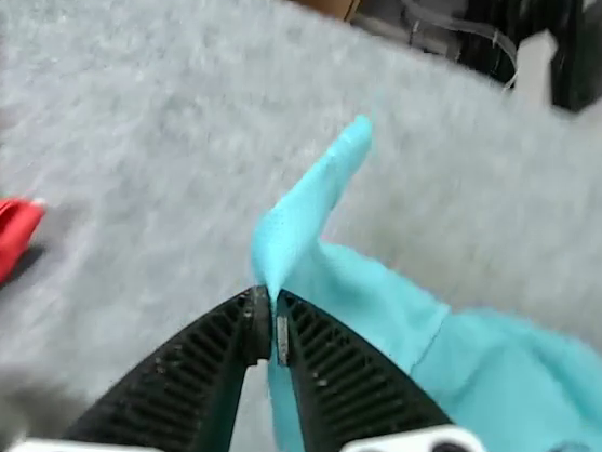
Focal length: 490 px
Say which is nearer to the lens: pixel x=200, y=430 or pixel x=466, y=254. Answer: Pixel x=200, y=430
Say which is nearer to the lens: pixel x=522, y=165 or pixel x=69, y=372. Answer: Pixel x=69, y=372
Say which is nearer to the lens: pixel x=326, y=355 or pixel x=53, y=340. Answer: Pixel x=326, y=355
i need the depth for pixel x=132, y=226 Answer: 27.9 cm
Estimate the real-world distance between pixel x=53, y=340 and pixel x=132, y=226. Answer: 7.1 cm
